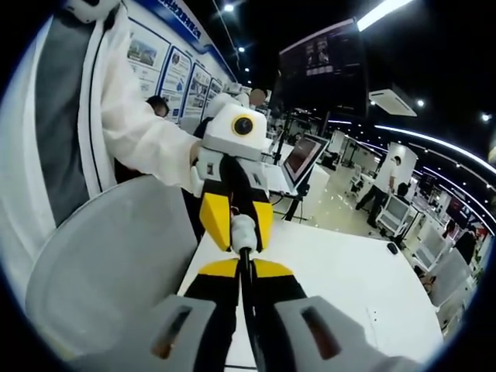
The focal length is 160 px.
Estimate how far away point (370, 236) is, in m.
2.24
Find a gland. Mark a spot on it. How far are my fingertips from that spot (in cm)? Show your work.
Where the fingertips would meet: at (252, 261), depth ≈ 12.5 cm
Gland: at (242, 231), depth ≈ 12.0 cm
Forward = object depth - fingertip depth = 12.0 - 12.5 = -0.5 cm
Right of the fingertips ≈ -0.8 cm
Down from the fingertips ≈ -2.8 cm
Total distance = √(forward² + right² + down²) = √((-0.5)² + (-0.8)² + (-2.8)²) = 3.0 cm
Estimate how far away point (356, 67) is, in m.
0.31
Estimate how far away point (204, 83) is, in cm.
260.4
